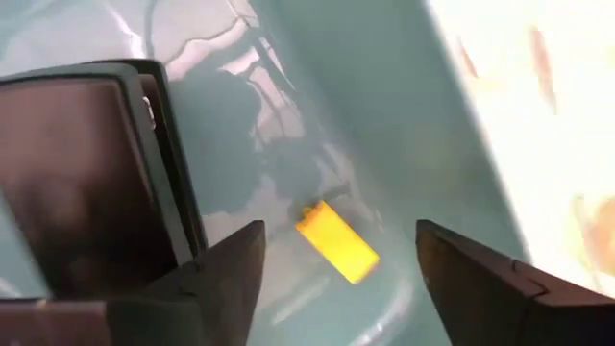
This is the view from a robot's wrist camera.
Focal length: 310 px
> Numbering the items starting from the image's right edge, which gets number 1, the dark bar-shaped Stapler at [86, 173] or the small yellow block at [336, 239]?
the small yellow block
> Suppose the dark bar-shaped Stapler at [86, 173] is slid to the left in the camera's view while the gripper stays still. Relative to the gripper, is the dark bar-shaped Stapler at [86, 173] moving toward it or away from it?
away from it
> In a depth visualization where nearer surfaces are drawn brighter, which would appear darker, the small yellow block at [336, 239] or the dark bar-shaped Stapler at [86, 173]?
the small yellow block
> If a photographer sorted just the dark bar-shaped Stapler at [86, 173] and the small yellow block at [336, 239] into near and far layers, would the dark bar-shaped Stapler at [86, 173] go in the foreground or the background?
the foreground
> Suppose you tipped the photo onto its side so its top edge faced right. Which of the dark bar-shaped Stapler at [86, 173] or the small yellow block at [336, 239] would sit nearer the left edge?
the small yellow block
